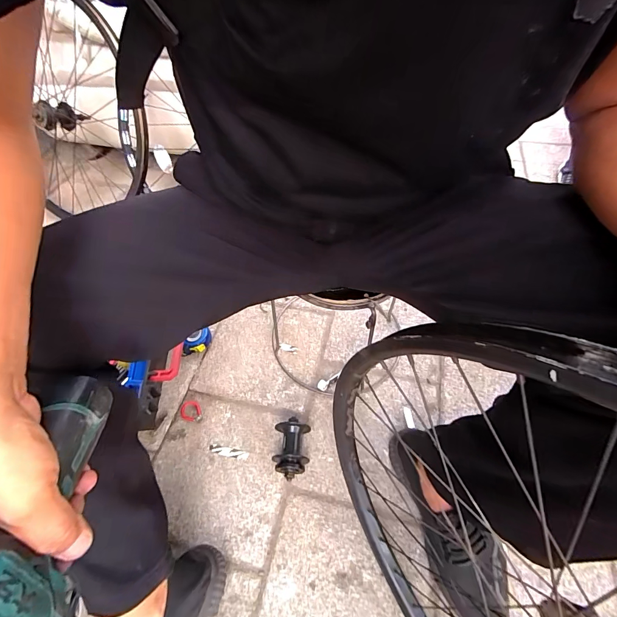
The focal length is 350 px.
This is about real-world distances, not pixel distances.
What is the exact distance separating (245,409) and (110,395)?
369 mm

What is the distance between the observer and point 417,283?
384 mm

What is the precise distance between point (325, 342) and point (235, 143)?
0.550 meters

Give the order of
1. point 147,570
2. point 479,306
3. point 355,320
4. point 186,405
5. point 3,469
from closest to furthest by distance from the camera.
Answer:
point 3,469 < point 479,306 < point 147,570 < point 186,405 < point 355,320

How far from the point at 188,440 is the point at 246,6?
65.7 centimetres

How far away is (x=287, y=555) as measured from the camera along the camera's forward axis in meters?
0.547

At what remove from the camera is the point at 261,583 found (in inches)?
20.75

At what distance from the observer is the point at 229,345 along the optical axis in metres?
0.785

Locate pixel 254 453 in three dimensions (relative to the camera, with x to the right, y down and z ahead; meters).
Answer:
(-0.098, 0.264, 0.643)

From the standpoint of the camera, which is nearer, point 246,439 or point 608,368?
point 608,368

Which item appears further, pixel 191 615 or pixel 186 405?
pixel 186 405

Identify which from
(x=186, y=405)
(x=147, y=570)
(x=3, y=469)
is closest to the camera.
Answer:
(x=3, y=469)

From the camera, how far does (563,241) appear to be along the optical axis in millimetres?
291

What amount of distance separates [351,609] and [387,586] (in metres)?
0.061

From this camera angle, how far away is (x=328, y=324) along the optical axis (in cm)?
80.9

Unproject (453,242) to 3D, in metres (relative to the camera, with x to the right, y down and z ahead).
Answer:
(0.149, -0.068, 0.359)

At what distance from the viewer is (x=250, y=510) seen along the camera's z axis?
58.6 centimetres

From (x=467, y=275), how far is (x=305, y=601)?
511mm

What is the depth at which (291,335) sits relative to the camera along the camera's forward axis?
2.605 feet

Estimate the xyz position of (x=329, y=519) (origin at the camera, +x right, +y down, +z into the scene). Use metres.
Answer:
(0.034, 0.344, 0.573)

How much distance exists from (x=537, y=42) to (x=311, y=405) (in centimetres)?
62.1

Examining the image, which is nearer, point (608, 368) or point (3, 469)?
point (608, 368)

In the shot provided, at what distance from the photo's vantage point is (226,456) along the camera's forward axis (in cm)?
64.2
